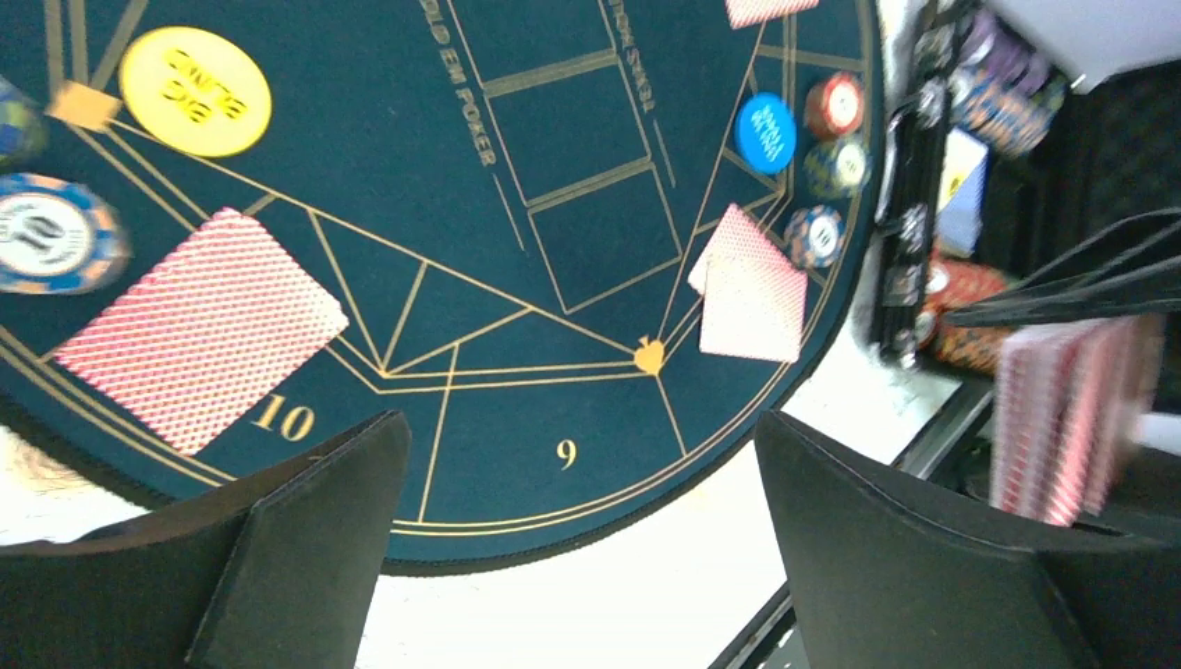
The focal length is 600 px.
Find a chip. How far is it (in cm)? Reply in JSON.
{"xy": [42, 237], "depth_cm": 20.3}
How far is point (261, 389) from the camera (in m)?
0.267
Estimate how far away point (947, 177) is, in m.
0.464
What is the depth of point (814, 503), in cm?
11.1
